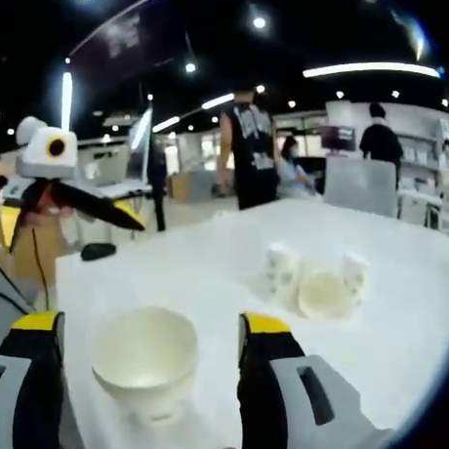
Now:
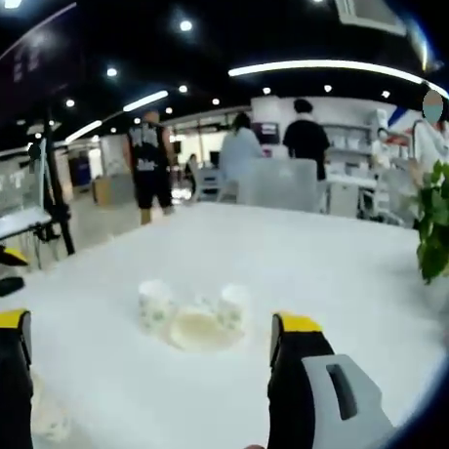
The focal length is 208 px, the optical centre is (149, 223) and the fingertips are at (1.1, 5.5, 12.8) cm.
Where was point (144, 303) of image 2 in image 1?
[275, 262]
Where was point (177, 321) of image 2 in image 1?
[304, 283]
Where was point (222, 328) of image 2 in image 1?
[346, 291]
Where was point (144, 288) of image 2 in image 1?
[276, 247]
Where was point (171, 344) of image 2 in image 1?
[293, 310]
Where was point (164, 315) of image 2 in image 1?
[292, 277]
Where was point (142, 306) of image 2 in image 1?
[273, 266]
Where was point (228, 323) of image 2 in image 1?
[353, 286]
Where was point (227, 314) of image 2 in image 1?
[353, 276]
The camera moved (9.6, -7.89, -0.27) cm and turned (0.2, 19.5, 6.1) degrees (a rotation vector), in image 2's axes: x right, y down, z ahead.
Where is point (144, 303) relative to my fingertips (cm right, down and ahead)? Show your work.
Same point in image 1: (275, 262)
Lens distortion: large, but it has little effect on this depth
Corrected for the turn = (275, 262) rotated by (-0.2, -19.5, -6.1) degrees = (195, 249)
Disparity in y = 249 - 303 = -54 px
Pixels from centre = 249 - 223 = 26 px
Depth = (focal length * move down - pixels from centre * move ahead) / disparity = (208 * (-7.89) - 26 * (-0.27)) / (-54) = (-1641.12 - (-7.02)) / (-54) = -1634.1 / (-54) = 30.3 cm
Right of the camera ≈ -0.6 cm
Down from the camera ≈ 12.2 cm
From the fingertips = (right, down, depth) - fingertips = (-0.6, 12.2, 30.3) - (1.1, 5.5, 12.8) = (-1.7, 6.7, 17.5) cm
If I closed now, would that point be between the fingertips? no
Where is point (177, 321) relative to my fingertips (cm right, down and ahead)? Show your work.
Same point in image 1: (304, 283)
Lens distortion: large, but it has little effect on this depth
Corrected for the turn = (304, 283) rotated by (-0.2, -19.5, -6.1) degrees = (218, 263)
Disparity in y = 263 - 321 = -58 px
Pixels from centre = 263 - 223 = 40 px
Depth = (focal length * move down - pixels from centre * move ahead) / disparity = (208 * (-7.89) - 40 * (-0.27)) / (-58) = (-1641.12 - (-10.8)) / (-58) = -1630.32 / (-58) = 28.1 cm
Right of the camera ≈ 4.2 cm
Down from the camera ≈ 14.5 cm
From the fingertips = (right, down, depth) - fingertips = (4.2, 14.5, 28.1) - (1.1, 5.5, 12.8) = (3.1, 9.0, 15.3) cm
If I closed now, would that point be between the fingertips? no
